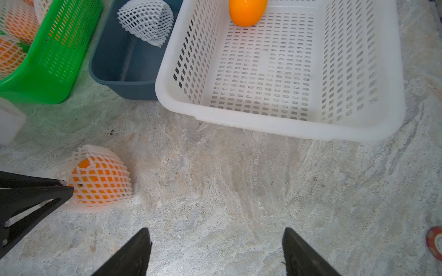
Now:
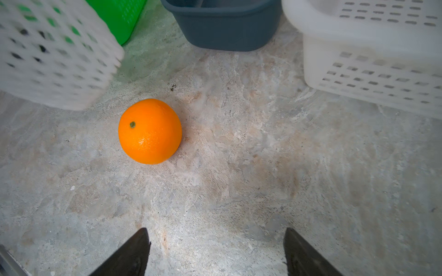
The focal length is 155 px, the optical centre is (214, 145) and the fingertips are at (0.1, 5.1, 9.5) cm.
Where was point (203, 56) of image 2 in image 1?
[133, 105]
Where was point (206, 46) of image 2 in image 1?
[134, 99]
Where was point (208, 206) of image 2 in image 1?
[148, 216]
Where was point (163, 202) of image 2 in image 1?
[113, 224]
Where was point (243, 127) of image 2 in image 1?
[167, 154]
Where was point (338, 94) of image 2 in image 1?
[221, 124]
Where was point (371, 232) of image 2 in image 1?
[245, 204]
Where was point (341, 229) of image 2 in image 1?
[230, 208]
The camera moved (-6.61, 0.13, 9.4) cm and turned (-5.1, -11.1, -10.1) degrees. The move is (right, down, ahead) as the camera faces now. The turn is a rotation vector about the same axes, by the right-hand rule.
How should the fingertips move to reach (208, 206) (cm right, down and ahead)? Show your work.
In image 1: (148, 216)
Lens distortion: small
With the camera's turn undone = (148, 216) rotated by (5.1, 11.1, 10.1) degrees = (174, 187)
Parallax in x = 174 - 208 = -34 px
Pixels from centre = 174 - 214 = -40 px
Depth = (focal length * move right - pixels from centre * move ahead) / parallax = (155 * (-6.61) - (-40) * 9.4) / (-34) = (-1024.55 - (-376)) / (-34) = -648.55 / (-34) = 19.1 cm
Right of the camera ~ -0.6 cm
Down from the camera ~ 7.0 cm
Offset = (right, down, depth) - fingertips = (-0.6, 7.0, 19.1) - (0.1, 5.1, 9.5) = (-0.7, 1.9, 9.6) cm
Between the fingers? no
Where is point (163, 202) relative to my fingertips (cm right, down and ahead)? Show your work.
In image 1: (113, 224)
Lens distortion: small
With the camera's turn undone = (113, 224) rotated by (5.1, 11.1, 10.1) degrees = (145, 187)
Parallax in x = 145 - 163 = -18 px
Pixels from centre = 145 - 214 = -69 px
Depth = (focal length * move right - pixels from centre * move ahead) / parallax = (155 * (-6.61) - (-69) * 9.4) / (-18) = (-1024.55 - (-648.6)) / (-18) = -375.95 / (-18) = 20.9 cm
Right of the camera ~ -6.8 cm
Down from the camera ~ 7.2 cm
Offset = (right, down, depth) - fingertips = (-6.8, 7.2, 20.9) - (0.1, 5.1, 9.5) = (-6.9, 2.1, 11.4) cm
Between the fingers? no
